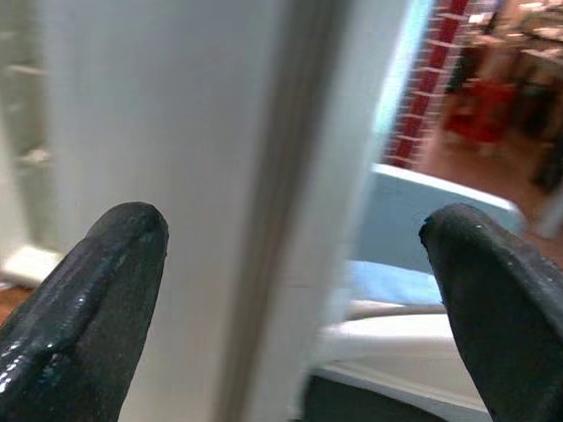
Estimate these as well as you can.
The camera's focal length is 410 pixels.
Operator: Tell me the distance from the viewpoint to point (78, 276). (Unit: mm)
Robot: 66 millimeters from the camera.
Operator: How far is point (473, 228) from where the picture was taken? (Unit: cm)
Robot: 8.6 centimeters.
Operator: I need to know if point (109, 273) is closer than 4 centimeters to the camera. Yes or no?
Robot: no
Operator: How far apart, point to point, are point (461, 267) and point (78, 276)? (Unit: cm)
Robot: It's about 7.5 centimeters.
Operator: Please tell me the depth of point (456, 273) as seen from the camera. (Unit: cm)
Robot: I'd estimate 9.1 centimeters.
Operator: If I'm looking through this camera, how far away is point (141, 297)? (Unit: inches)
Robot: 3.2 inches, roughly.
